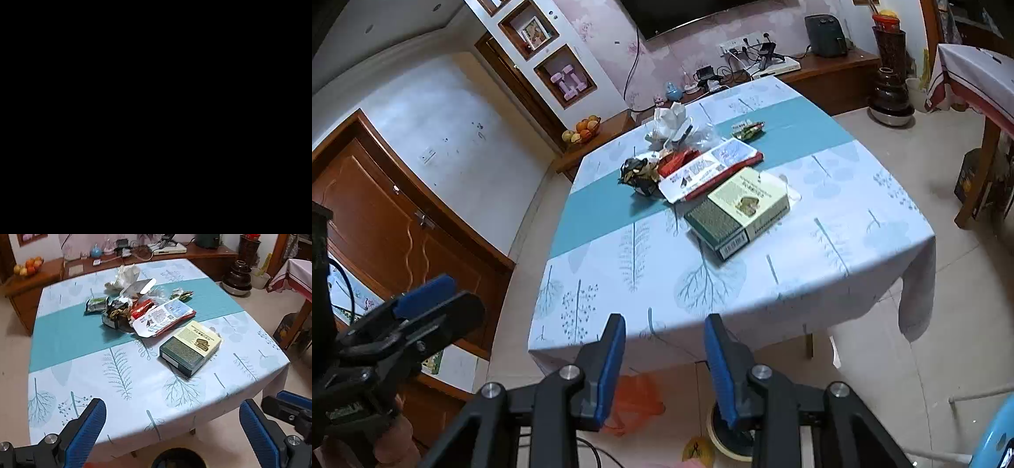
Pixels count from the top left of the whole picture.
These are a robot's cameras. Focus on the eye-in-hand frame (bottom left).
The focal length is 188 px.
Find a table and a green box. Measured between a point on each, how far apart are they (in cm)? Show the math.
Table: pixel (141, 385), depth ~ 37.7 cm
Green box: pixel (191, 348), depth ~ 41.0 cm
Gap in the image plane ~ 13.2 cm
Depth gap = 41.0 - 37.7 = 3.3 cm
Total distance = sqrt(gap in the image plane**2 + depth gap**2) = sqrt(13.2**2 + 3.3**2) = 13.6 cm
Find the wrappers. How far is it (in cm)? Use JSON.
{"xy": [141, 310], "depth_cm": 47.2}
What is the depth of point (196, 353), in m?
0.400
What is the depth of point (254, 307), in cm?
172.8
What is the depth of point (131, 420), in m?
0.328
